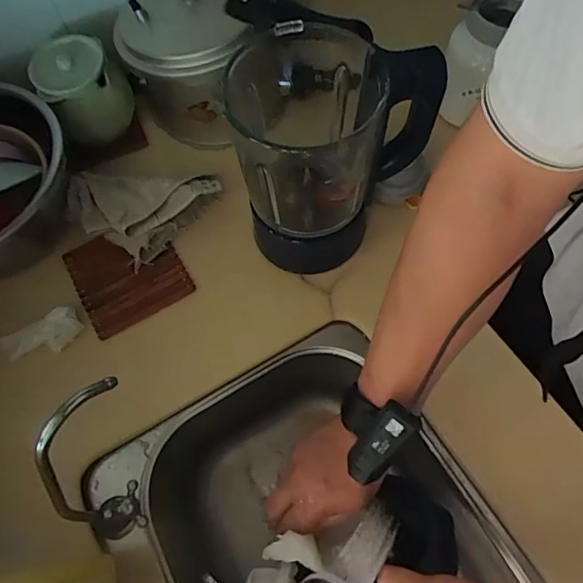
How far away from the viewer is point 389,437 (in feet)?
1.245

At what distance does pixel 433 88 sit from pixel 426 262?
0.625ft

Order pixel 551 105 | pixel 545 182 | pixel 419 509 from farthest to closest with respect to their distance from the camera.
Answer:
pixel 419 509 > pixel 545 182 > pixel 551 105

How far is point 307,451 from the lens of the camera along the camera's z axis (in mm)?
446

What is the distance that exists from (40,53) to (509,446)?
733 millimetres

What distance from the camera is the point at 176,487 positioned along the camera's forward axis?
649 millimetres

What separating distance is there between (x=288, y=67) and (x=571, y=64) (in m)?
0.477

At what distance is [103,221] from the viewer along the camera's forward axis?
23.61 inches

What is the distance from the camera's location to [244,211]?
2.093 feet

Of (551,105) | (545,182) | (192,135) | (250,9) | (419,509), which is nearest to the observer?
(551,105)

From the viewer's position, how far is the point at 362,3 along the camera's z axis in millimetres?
887

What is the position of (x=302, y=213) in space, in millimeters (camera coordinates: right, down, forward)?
(14, -98, 581)

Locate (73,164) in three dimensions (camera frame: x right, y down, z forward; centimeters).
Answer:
(-31.9, -18.5, 68.1)

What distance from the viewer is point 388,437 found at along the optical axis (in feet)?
1.245

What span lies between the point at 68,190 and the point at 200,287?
0.661 ft

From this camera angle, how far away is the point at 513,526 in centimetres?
48.8

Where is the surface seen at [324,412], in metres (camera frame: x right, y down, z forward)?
(0.049, 0.182, 0.700)

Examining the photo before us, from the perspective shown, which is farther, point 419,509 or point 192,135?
point 192,135

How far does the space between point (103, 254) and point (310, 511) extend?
412 mm

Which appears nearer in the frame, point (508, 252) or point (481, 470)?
point (508, 252)

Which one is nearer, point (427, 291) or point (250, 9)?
point (427, 291)

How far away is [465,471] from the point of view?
1.709 feet

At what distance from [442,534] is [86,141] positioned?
65.8 cm
